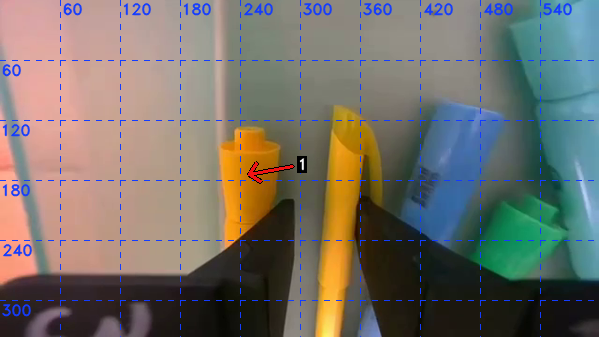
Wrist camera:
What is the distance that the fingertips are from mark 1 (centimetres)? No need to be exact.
4

